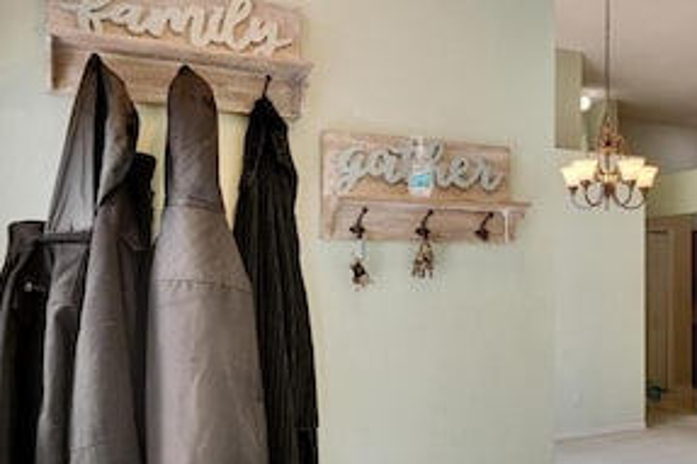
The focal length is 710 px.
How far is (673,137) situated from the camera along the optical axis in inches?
331

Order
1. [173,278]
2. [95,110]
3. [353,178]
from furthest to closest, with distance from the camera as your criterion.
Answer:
[353,178] > [95,110] > [173,278]

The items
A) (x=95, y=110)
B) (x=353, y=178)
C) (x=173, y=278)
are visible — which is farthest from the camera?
(x=353, y=178)

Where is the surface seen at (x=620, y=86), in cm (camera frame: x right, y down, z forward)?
(273, -145, 688)

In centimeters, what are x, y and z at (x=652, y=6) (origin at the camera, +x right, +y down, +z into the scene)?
(215, -159, 484)

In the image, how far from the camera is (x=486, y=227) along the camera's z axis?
206 cm

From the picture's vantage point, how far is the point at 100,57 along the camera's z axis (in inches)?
67.8

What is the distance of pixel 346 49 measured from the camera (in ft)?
6.50

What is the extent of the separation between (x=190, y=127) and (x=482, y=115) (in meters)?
0.94

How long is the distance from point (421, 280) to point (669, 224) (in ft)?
22.7

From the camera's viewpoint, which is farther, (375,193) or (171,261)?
(375,193)

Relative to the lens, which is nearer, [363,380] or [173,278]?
[173,278]

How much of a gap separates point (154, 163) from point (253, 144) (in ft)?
0.78

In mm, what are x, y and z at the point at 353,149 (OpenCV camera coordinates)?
(24, -216, 1923)

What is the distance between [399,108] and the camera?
2.02 metres

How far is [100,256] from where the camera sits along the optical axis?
1.39 meters

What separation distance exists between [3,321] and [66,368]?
0.61 ft

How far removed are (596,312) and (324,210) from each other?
4.58m

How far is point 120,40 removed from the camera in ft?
5.62

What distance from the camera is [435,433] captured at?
1996 mm

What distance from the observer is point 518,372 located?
210 centimetres

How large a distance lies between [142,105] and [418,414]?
3.53 ft

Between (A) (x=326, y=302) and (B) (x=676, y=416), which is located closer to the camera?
(A) (x=326, y=302)
